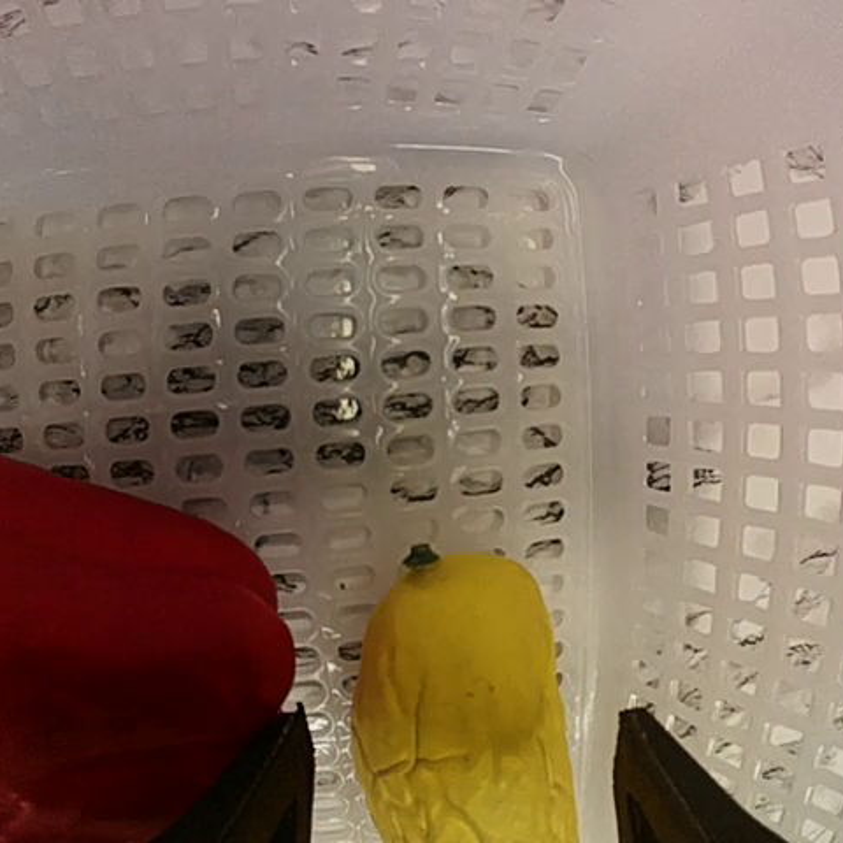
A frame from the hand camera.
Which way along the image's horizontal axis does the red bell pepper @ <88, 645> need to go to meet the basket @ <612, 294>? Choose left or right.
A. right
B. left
A
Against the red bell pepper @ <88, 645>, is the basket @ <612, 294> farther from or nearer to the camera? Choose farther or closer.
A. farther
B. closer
A
